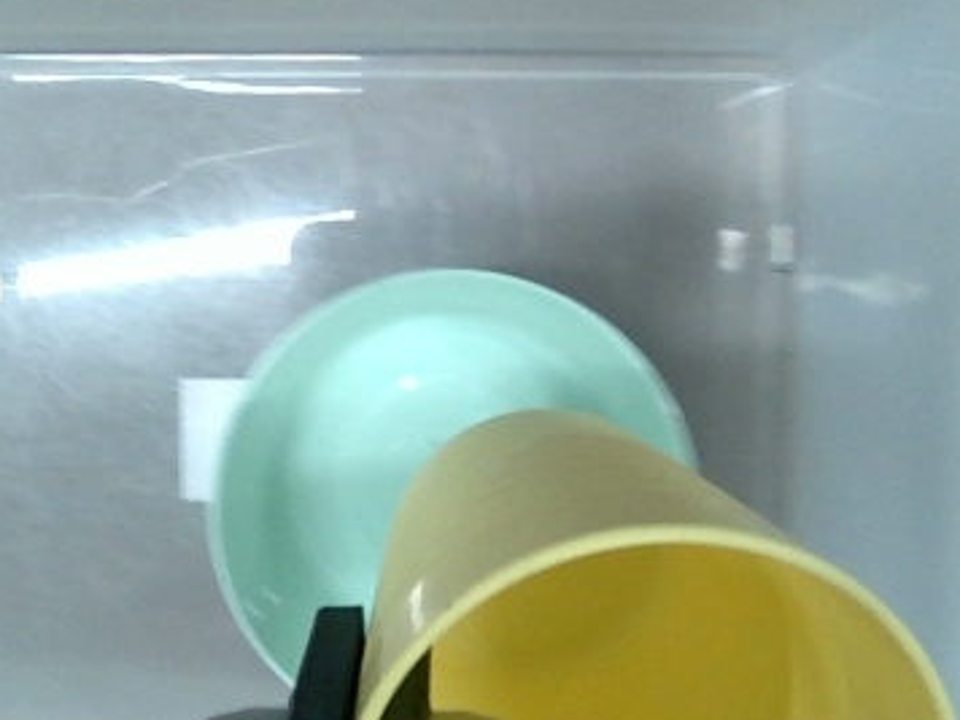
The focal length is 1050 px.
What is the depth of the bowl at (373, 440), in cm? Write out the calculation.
Real size ~ 12.0 cm
Edge pixels: (209, 543), (616, 326)
Size in pixels = sqrt((616 - 209)**2 + (543 - 326)**2) = 461 px
Depth = focal length * real size / size in pixels = 1050 * 12.0 / 461 = 27.3 cm
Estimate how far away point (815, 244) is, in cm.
29.2
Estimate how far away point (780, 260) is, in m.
0.300
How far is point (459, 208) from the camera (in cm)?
29.8
